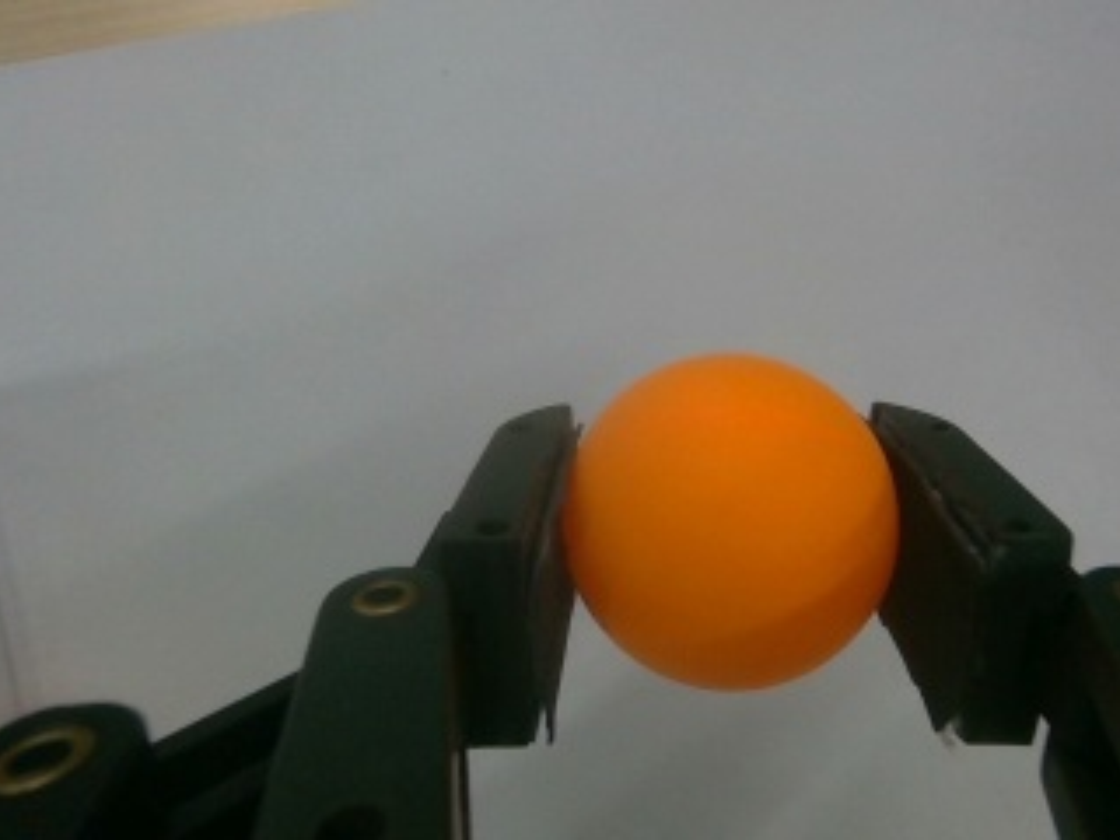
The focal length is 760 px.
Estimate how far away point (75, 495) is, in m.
0.17
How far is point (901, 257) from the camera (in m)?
0.25
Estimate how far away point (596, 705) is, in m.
0.16
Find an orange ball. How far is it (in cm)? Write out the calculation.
Position in the image: (733, 516)
Edge pixels: (611, 403), (846, 638)
Apparent span = sqrt((846 - 611)^2 + (638 - 403)^2) = 332 px
Physical span: about 3.3 cm
Distance = focal length * physical span / apparent span = 760 * 3.3 / 332 = 7.6 cm
